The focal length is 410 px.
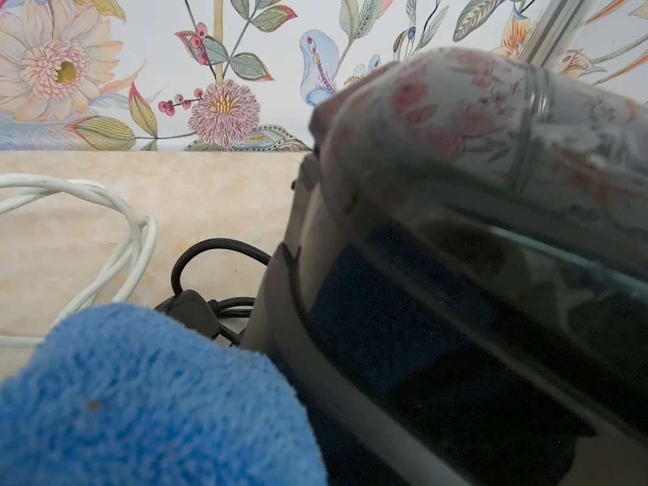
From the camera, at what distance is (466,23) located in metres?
0.61

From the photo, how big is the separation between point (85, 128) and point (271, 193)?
0.711ft

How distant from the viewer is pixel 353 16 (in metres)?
0.52

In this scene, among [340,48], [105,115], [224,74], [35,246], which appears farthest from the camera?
[340,48]

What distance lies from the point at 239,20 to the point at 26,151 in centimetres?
25.6

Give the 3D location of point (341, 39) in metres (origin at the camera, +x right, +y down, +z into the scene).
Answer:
(0.015, -0.229, 0.530)

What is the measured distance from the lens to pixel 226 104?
505 mm

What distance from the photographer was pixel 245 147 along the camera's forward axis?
1.833ft

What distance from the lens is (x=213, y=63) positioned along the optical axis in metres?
0.47

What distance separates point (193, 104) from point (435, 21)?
1.089 feet

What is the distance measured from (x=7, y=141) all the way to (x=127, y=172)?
0.438 ft

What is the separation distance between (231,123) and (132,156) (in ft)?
0.44

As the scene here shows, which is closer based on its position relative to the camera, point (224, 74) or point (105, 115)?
point (105, 115)

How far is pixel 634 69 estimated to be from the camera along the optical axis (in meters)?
0.61

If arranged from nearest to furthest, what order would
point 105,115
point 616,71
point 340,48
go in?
point 105,115, point 340,48, point 616,71

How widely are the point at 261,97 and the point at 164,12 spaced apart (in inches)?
5.72

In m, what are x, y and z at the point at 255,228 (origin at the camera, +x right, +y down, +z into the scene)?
(-0.072, -0.013, 0.413)

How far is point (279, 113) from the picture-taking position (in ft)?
1.80

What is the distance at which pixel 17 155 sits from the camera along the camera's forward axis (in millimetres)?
377

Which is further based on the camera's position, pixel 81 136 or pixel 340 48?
pixel 340 48

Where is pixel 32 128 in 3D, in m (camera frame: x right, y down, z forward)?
(-0.309, -0.114, 0.407)

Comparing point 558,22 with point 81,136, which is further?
point 558,22

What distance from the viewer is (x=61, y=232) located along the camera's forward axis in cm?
32.7
